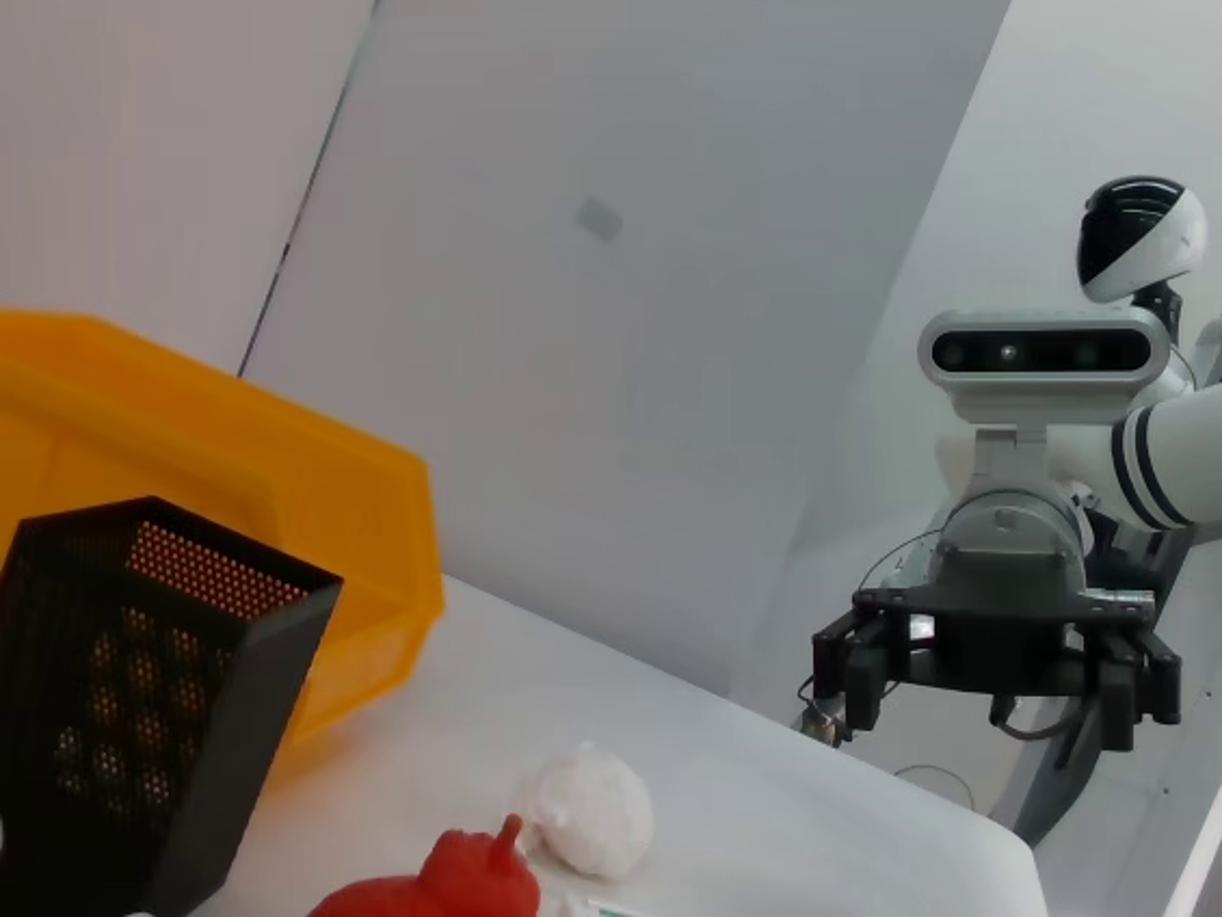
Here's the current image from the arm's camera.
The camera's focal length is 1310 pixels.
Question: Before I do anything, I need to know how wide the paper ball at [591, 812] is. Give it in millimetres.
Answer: Maybe 59 millimetres.

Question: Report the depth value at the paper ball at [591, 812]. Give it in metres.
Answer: Its depth is about 0.543 metres.

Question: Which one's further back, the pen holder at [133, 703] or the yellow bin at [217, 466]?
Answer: The more distant is the yellow bin.

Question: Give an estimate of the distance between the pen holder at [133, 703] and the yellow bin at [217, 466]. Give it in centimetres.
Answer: About 12.4 centimetres.

